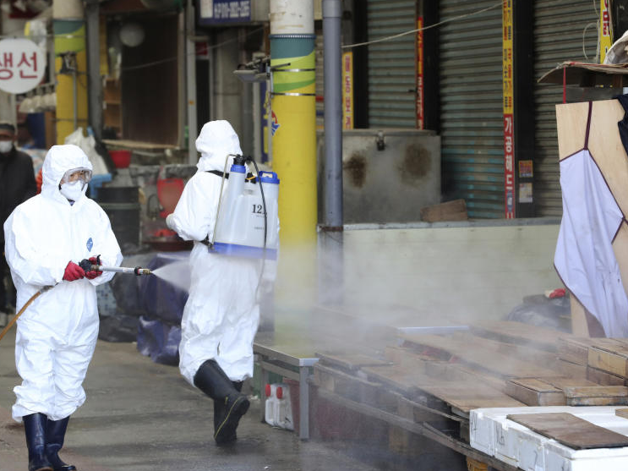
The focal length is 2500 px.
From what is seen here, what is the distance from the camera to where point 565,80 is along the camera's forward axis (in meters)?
14.4

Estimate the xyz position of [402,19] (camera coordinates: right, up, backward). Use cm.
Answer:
(97, 236, -2727)

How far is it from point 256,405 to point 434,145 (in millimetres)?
7132

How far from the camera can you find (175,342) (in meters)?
20.8

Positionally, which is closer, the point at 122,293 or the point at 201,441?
the point at 201,441

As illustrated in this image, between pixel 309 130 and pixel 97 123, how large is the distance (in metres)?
15.6

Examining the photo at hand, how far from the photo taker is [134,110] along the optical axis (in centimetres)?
4176

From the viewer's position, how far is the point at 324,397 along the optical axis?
14.5 metres

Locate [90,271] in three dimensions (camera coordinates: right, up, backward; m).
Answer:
(-1.18, -0.19, -13.19)

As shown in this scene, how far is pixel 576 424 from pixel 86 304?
12.9ft

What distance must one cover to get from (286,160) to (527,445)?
8.00 meters

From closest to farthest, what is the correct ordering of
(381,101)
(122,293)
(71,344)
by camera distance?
(71,344) → (122,293) → (381,101)

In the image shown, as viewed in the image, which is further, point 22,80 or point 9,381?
point 22,80

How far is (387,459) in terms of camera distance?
14271 mm

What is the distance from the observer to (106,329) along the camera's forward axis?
2359 centimetres

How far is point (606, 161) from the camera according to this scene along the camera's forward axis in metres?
14.1

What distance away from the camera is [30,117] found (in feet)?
178

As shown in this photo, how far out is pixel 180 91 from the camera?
36618 millimetres

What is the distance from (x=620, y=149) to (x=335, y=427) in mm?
2620

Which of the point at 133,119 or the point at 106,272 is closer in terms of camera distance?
the point at 106,272

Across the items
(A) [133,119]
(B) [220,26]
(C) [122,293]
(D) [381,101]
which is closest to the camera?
(C) [122,293]

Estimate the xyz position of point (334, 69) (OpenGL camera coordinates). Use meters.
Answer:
(0.14, 1.17, -17.69)

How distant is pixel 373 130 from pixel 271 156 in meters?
4.65
